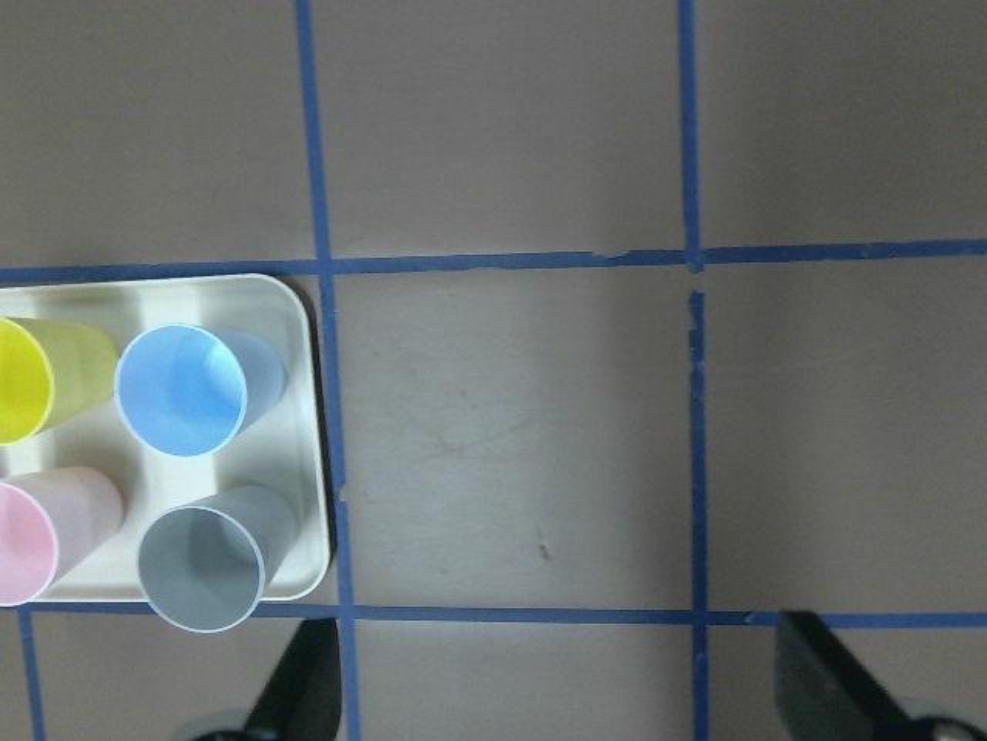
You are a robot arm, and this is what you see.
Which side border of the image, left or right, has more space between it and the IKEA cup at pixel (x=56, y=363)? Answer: Right
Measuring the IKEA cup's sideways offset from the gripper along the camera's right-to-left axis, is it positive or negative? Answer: Positive
